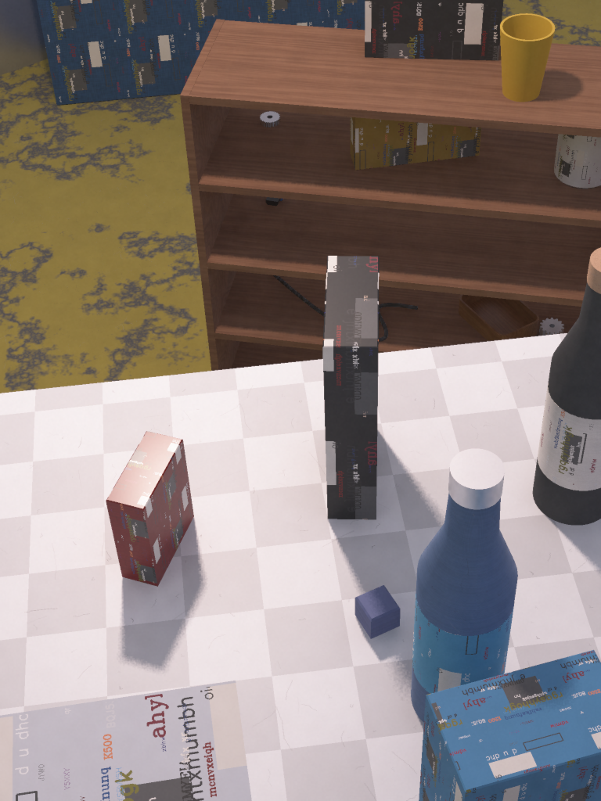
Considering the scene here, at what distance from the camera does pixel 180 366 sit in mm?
2267

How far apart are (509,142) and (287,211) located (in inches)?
13.30

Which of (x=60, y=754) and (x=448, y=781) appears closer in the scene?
(x=448, y=781)

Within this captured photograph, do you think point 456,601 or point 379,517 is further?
point 379,517

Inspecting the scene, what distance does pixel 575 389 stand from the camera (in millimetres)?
878

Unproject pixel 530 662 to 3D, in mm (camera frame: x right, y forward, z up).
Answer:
(158, 889, -180)

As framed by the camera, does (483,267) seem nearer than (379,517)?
No

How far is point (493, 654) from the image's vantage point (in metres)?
0.792

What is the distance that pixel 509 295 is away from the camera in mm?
1750

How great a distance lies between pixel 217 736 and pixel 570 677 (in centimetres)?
26.5

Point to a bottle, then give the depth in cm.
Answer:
(464, 584), 74.5 cm

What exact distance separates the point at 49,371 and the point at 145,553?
1399mm

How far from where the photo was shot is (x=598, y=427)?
2.939 ft

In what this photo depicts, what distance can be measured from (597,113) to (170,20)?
1426mm

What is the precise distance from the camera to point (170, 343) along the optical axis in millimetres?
2309

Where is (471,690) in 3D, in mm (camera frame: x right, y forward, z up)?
(92, 696, -156)

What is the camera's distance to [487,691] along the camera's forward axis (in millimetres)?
695

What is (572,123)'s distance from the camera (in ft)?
5.098
